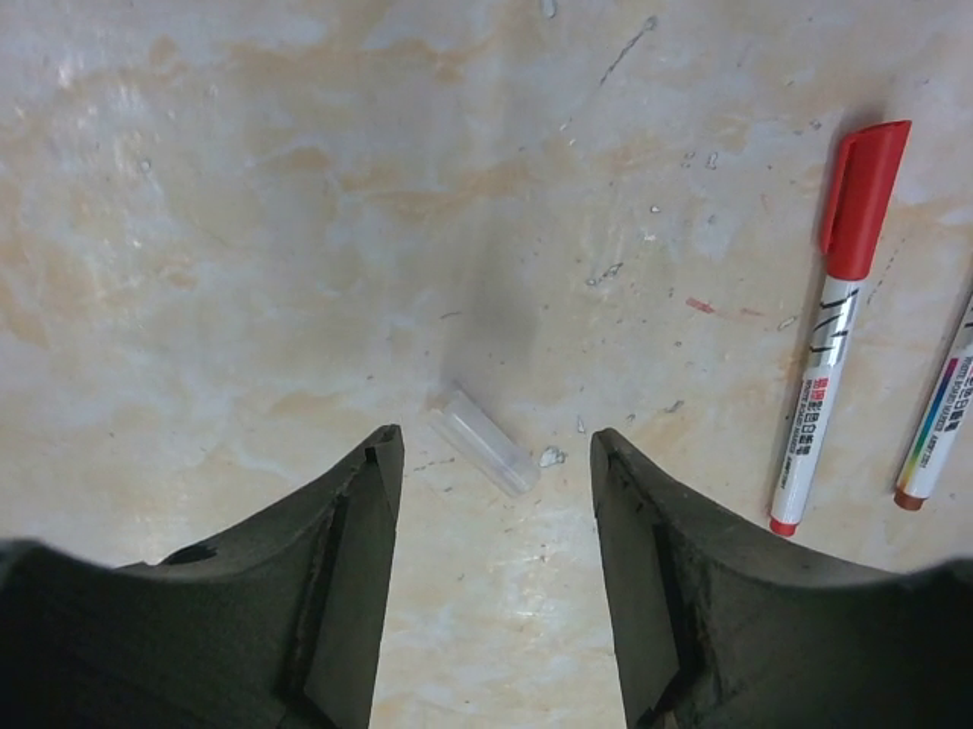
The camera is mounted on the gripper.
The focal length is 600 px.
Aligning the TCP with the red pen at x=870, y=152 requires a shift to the right.
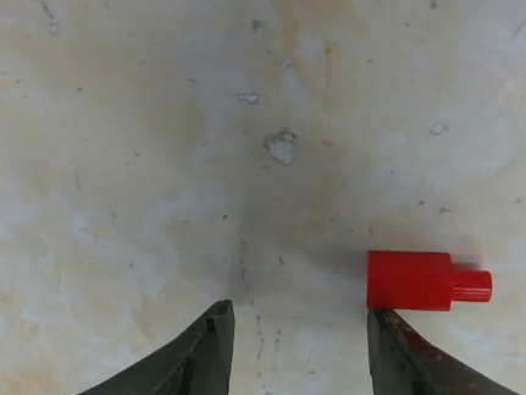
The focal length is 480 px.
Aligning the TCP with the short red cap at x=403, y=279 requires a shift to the right.
